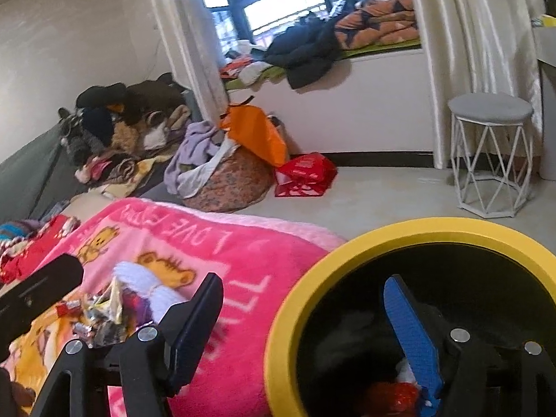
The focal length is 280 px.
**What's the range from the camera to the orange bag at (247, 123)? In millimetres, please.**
Its depth is about 1490 mm.

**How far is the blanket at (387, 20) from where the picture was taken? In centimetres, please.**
Its depth is about 103.9 cm.

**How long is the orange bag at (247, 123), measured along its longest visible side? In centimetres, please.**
Looks like 41.6 cm.

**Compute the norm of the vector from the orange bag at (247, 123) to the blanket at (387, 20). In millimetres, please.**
Roughly 939 mm in a straight line.

